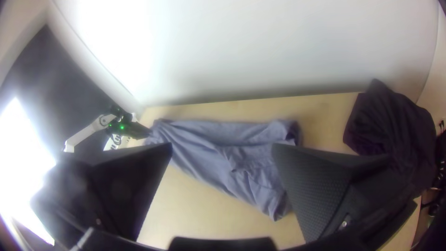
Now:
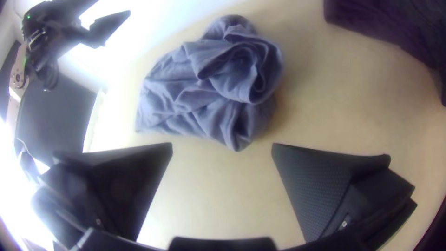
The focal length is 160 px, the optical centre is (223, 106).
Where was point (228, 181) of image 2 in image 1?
[264, 229]
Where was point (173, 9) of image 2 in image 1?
[225, 73]
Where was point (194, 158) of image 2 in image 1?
[244, 214]
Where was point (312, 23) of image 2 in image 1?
[334, 140]
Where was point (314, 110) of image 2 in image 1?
hidden
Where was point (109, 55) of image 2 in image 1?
[147, 83]
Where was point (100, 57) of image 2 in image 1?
[136, 81]
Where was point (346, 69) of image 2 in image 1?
hidden
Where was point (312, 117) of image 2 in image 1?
hidden
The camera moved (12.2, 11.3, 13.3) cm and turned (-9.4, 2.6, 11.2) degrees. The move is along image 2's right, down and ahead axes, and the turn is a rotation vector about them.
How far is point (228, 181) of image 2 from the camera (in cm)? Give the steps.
In image 1: (264, 229)
Lens distortion: too large to triangulate
Depth ≈ 18.7 cm
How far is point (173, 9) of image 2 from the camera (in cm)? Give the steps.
In image 1: (225, 73)
Lens distortion: too large to triangulate
Depth ≈ 47.9 cm
